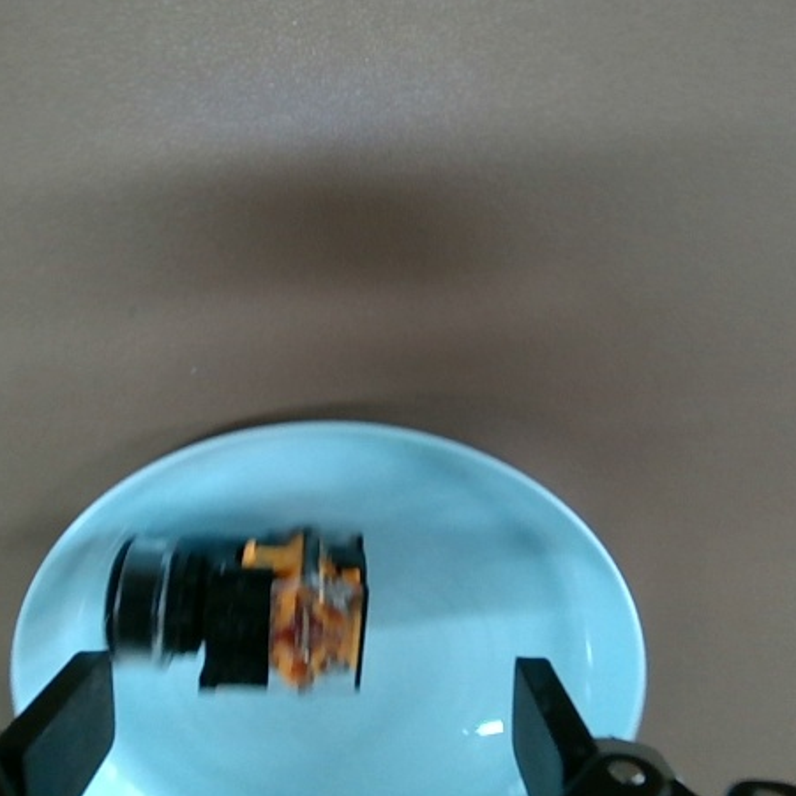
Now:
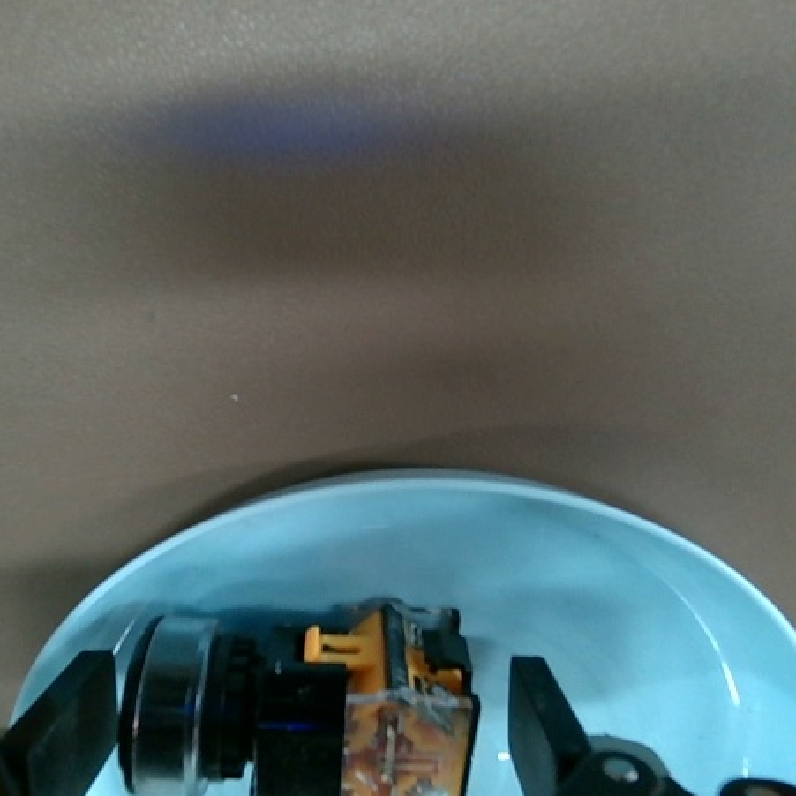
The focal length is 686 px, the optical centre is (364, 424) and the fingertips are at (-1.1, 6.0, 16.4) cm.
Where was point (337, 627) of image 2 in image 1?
[269, 541]
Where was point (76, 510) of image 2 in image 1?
[65, 459]
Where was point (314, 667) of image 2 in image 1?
[249, 570]
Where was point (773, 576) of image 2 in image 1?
[600, 512]
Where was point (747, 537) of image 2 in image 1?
[582, 482]
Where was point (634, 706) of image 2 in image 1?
[501, 615]
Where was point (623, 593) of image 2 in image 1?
[489, 523]
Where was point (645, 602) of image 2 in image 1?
[505, 531]
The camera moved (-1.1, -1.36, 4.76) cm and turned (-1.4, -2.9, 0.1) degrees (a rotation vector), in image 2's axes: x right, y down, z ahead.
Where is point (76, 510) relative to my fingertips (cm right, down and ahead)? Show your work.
Match in image 1: (65, 459)
Lens distortion: small
Corrected for the turn = (65, 459) rotated by (1.4, 2.9, -0.1) degrees = (106, 442)
Parallax in y = 442 - 510 = -68 px
Pixels from centre = 442 - 424 = 18 px
Depth = (focal length * move down - pixels from centre * move ahead) / parallax = (686 * (-1.36) - 18 * 4.76) / (-68) = (-932.96 - 85.68) / (-68) = -1018.64 / (-68) = 15.0 cm
Right of the camera = (x - centre x) * depth / focal length = (76 - 364) * 15.0 / 686 = -6.3 cm
Down from the camera = (y - centre y) * depth / focal length = (510 - 424) * 15.0 / 686 = 1.9 cm
From the fingertips = (right, down, depth) - fingertips = (-6.3, 1.9, 15.0) - (-1.1, 6.0, 16.4) = (-5.2, -4.1, -1.4) cm
Would closing now pinch that exact spot? no
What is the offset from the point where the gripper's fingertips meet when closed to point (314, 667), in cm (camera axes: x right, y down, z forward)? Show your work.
Match in image 1: (249, 570)
Lens distortion: small
Corrected for the turn = (249, 570) rotated by (1.4, 2.9, -0.1) degrees = (285, 552)
Parallax in y = 552 - 667 = -115 px
Pixels from centre = 552 - 424 = 128 px
Depth = (focal length * move down - pixels from centre * move ahead) / parallax = (686 * (-1.36) - 128 * 4.76) / (-115) = (-932.96 - 609.28) / (-115) = -1542.24 / (-115) = 13.4 cm
Right of the camera = (x - centre x) * depth / focal length = (314 - 364) * 13.4 / 686 = -1.0 cm
Down from the camera = (y - centre y) * depth / focal length = (667 - 424) * 13.4 / 686 = 4.7 cm
From the fingertips = (right, down, depth) - fingertips = (-1.0, 4.7, 13.4) - (-1.1, 6.0, 16.4) = (0.1, -1.3, -3.0) cm
Would closing now pinch that exact spot? maybe
